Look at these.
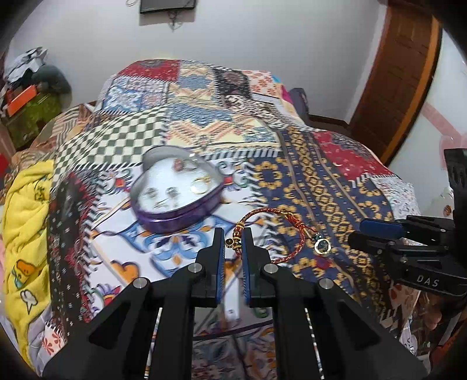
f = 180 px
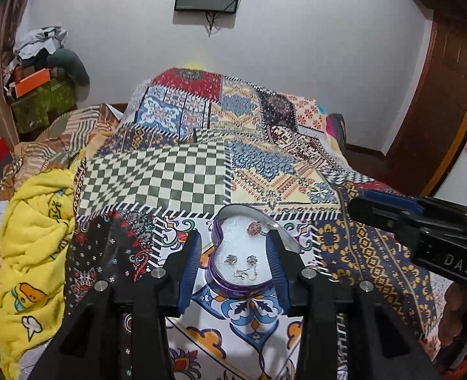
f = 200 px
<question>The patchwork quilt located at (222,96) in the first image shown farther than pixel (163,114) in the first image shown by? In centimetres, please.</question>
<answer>29.5 cm</answer>
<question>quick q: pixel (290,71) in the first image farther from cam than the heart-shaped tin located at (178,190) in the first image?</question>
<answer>Yes</answer>
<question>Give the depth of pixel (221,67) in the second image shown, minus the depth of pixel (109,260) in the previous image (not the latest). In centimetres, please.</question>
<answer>108.6 cm</answer>
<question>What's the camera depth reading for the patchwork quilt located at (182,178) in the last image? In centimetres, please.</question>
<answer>26.6 cm</answer>
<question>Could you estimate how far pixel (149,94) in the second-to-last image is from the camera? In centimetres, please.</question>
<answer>48.8 cm</answer>
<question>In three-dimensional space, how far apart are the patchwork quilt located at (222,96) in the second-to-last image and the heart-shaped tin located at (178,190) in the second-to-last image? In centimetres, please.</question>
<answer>49.7 cm</answer>
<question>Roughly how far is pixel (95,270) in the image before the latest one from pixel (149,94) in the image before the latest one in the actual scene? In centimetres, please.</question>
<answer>55.7 cm</answer>
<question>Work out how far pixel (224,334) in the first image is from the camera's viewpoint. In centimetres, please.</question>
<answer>10.5 cm</answer>
